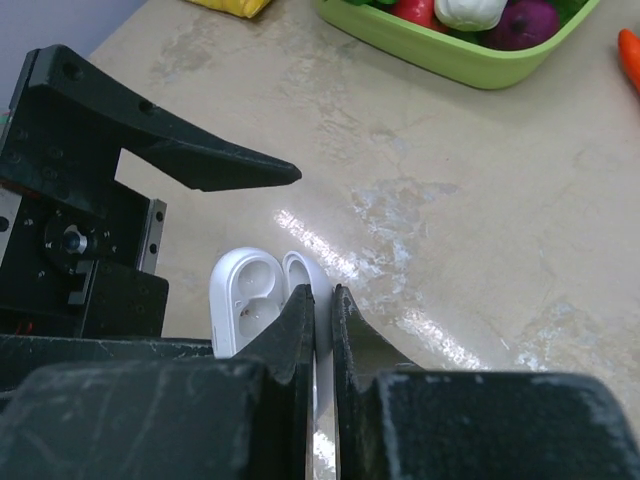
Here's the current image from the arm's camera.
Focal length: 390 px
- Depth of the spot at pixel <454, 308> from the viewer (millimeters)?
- Looks like 388 millimeters.
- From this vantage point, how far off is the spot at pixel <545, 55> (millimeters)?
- Maybe 394 millimeters.
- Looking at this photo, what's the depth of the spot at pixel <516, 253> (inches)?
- The camera is 15.5 inches from the spot at pixel <516, 253>.
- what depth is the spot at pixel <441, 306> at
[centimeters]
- About 39.0 centimeters from the camera.
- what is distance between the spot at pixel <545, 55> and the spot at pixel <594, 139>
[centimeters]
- Looks like 10.6 centimeters.
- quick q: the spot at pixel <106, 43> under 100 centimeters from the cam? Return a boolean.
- True
